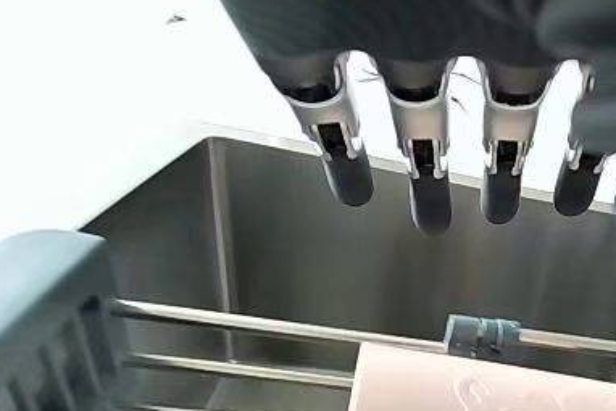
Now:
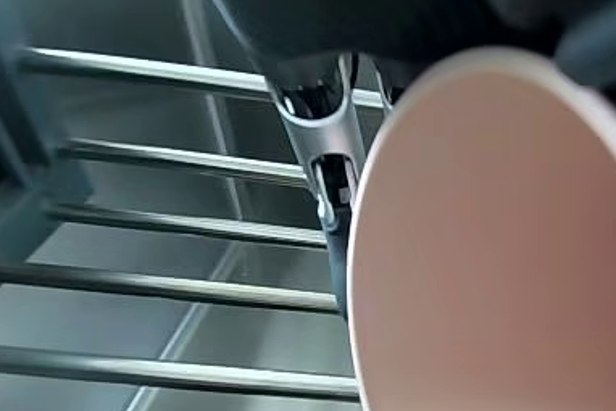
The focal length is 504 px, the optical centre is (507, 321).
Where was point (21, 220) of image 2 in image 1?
out of view
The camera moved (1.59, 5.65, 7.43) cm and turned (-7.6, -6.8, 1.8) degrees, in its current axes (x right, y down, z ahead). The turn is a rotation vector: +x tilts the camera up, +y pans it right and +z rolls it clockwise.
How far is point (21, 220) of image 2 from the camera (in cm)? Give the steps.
Same point in image 1: out of view, so can't triangulate
Depth ~ 18.1 cm
